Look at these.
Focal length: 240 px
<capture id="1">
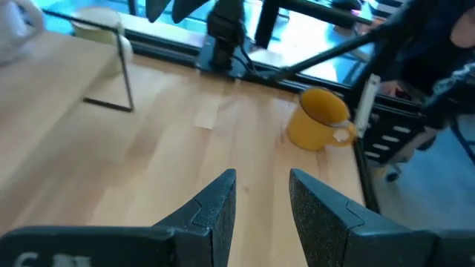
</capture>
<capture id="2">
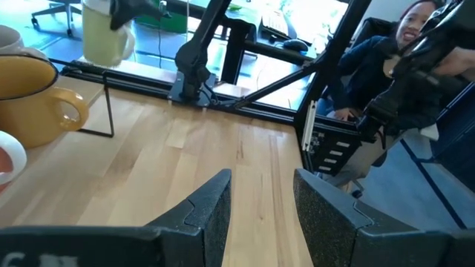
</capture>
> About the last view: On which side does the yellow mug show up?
Left.
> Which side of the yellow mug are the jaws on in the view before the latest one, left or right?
Left.
